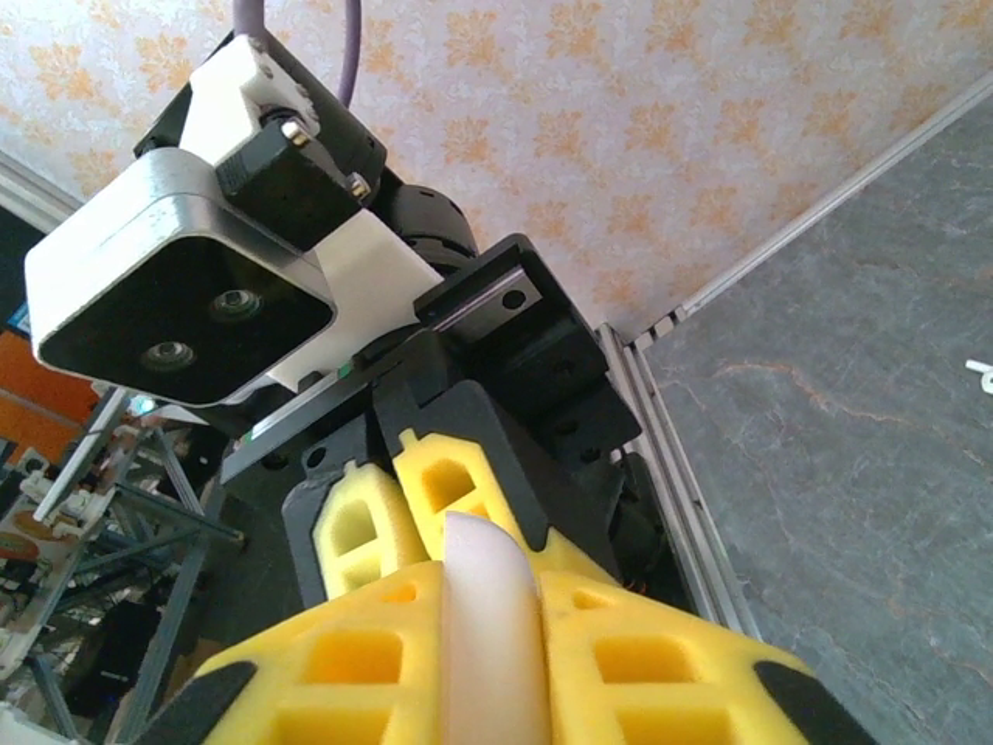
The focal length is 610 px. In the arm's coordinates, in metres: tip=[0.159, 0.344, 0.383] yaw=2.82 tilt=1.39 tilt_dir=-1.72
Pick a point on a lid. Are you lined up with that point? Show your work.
Lid: pixel (489, 598)
Going straight down, the gripper lands at: (505, 595)
Error right in the picture ≈ 0.003 m
Error up in the picture ≈ -0.004 m
Picture right, in the arm's axes = (cos(yaw), sin(yaw)) = (cos(2.82), sin(2.82)) = (-0.949, 0.316)
Picture up, in the arm's axes = (-sin(yaw), cos(yaw)) = (-0.316, -0.949)
Move = error right × picture right + error up × picture up = 0.003 × (-0.949, 0.316) + (-0.004) × (-0.316, -0.949) = (-0.002, 0.005) m
Goal = tip + move = (0.159, 0.344) + (-0.002, 0.005) = (0.157, 0.349) m
Length of the move = √((-0.002)² + 0.005²) = 0.005 m
Lined up (within 0.02 m)? 0.005 < 0.02, so yes
